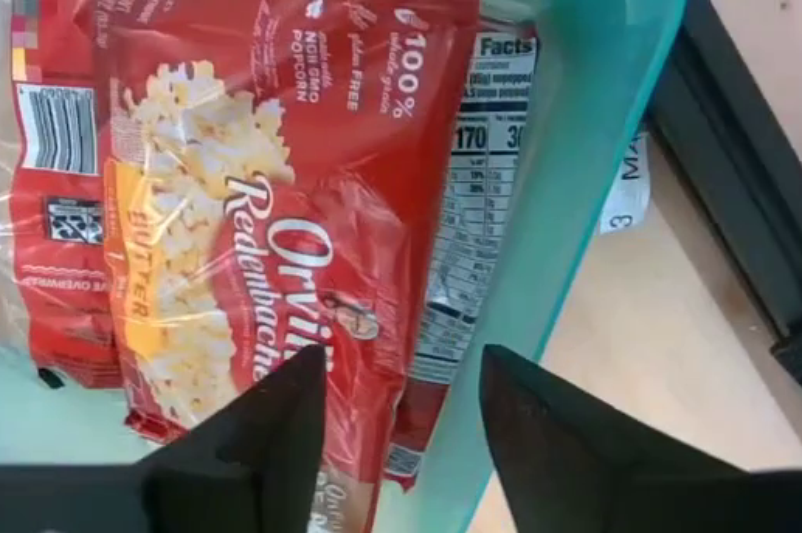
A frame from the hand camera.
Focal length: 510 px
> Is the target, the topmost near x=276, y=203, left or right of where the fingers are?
left
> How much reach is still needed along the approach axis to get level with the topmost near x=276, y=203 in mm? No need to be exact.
about 26 mm
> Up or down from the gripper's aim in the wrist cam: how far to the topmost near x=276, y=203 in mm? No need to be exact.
up 30 mm
